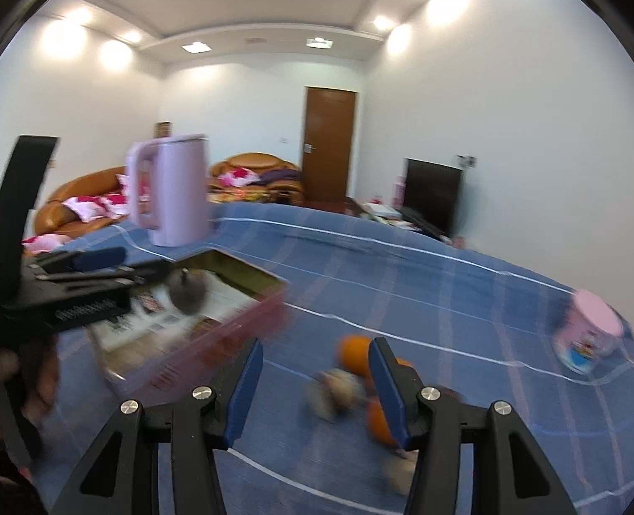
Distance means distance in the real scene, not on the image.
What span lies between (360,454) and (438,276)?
288 millimetres

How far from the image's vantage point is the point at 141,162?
344 millimetres

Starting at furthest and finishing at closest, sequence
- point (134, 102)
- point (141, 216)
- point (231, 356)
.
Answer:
point (134, 102) > point (141, 216) > point (231, 356)

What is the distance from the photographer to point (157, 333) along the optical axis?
0.749ft

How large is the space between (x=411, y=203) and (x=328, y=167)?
2638 mm

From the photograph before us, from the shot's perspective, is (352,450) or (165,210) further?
(165,210)

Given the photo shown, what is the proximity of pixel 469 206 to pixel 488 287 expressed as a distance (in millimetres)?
1388

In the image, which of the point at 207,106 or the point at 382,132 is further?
the point at 207,106

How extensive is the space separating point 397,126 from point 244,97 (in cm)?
267.3

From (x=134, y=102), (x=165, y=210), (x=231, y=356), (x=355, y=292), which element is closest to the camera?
(x=231, y=356)

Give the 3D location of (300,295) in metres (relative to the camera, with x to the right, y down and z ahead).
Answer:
(-0.021, 0.049, 0.328)

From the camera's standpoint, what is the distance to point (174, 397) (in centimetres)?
16.3

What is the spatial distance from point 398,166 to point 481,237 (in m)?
1.518

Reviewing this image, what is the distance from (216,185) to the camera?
128.17 inches

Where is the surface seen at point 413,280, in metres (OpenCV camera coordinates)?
(0.144, 0.033, 0.365)

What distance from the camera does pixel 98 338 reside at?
0.196 m

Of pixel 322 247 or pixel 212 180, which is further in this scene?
pixel 212 180

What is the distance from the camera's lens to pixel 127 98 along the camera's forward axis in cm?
246.1

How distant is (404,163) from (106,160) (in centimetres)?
371.5

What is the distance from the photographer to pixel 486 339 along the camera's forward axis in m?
0.258

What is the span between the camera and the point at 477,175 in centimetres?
134.0

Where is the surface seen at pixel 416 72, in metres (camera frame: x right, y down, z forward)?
(0.990, -1.882, 1.946)

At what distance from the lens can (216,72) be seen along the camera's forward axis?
11.004 feet
